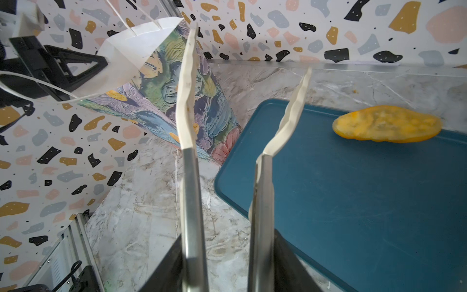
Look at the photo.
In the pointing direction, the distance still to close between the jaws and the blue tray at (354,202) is 13.1 cm.
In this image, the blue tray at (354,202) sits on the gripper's right.
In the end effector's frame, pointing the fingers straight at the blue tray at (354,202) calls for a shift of 20.2 cm to the right and 10.8 cm down.
